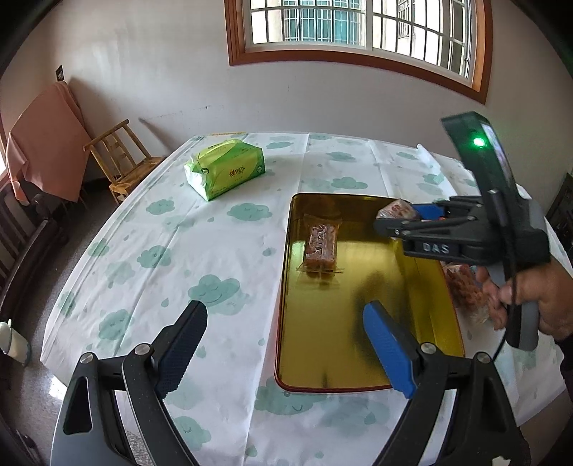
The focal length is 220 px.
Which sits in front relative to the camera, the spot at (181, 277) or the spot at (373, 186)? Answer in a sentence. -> Of the spot at (181, 277) and the spot at (373, 186), the camera is closer to the spot at (181, 277).
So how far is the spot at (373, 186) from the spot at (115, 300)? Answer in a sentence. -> The distance separating the spot at (373, 186) and the spot at (115, 300) is roughly 47.8 centimeters.
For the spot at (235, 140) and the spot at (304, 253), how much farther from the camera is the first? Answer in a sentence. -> Subtracting the depth of the spot at (304, 253) from that of the spot at (235, 140) gives 13.5 centimeters.
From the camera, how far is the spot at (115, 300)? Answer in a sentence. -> Judging by eye, the spot at (115, 300) is 23.7 centimeters from the camera.
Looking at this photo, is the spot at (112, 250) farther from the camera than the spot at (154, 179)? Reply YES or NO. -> NO.
